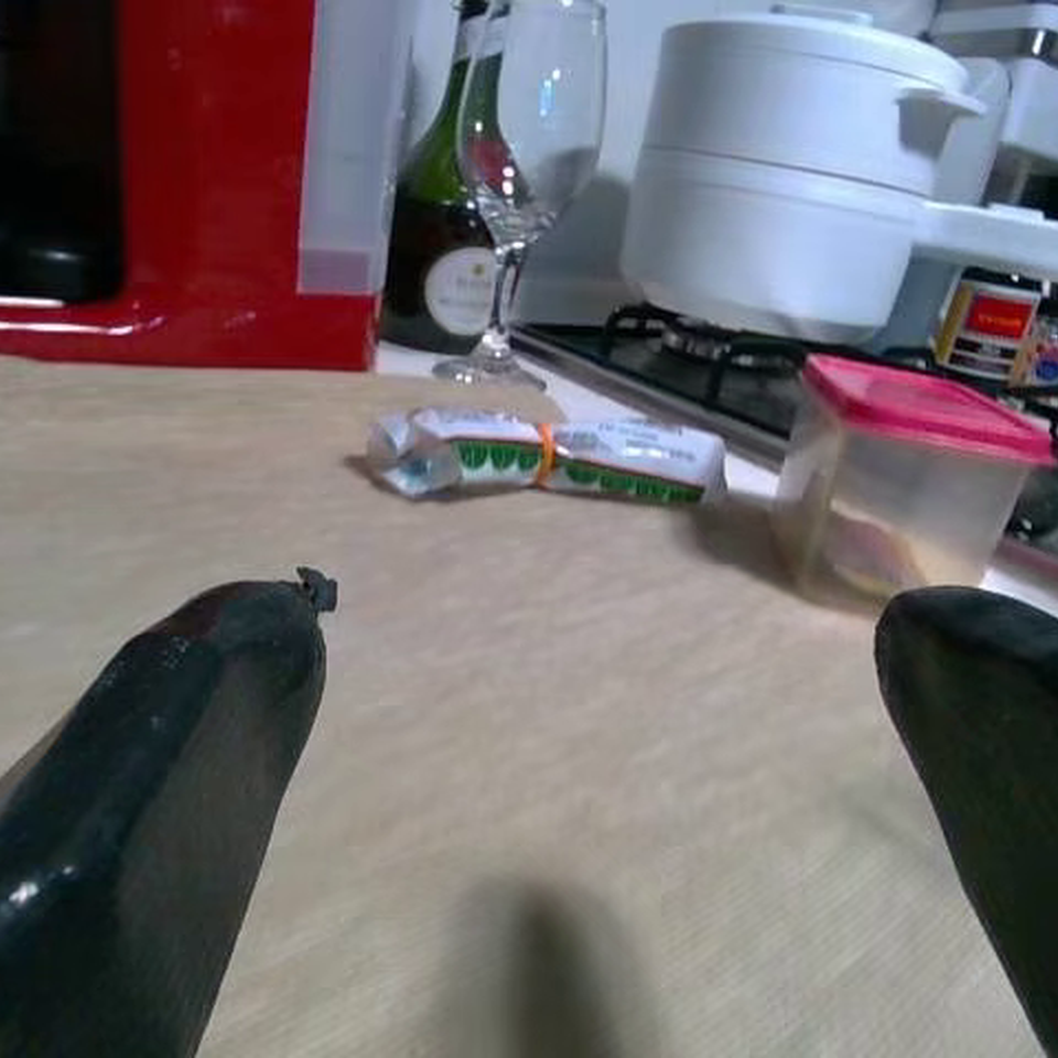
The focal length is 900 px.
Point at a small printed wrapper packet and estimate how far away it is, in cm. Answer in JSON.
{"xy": [428, 450], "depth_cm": 31.5}
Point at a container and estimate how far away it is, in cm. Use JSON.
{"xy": [904, 472], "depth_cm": 27.2}
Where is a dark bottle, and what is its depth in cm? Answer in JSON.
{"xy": [439, 252], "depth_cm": 53.3}
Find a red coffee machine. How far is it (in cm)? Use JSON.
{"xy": [131, 181], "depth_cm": 33.0}
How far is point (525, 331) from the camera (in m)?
0.633
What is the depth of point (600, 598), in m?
0.264
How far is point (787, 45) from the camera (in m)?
0.497
